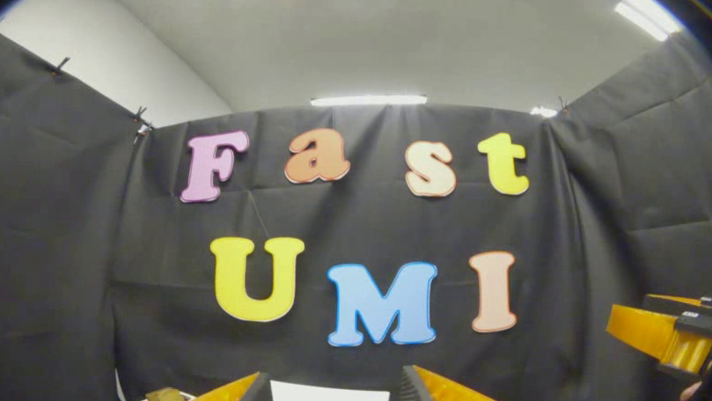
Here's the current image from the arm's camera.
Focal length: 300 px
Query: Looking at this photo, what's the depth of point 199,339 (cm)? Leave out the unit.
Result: 84.5
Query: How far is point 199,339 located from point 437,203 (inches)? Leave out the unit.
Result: 41.6
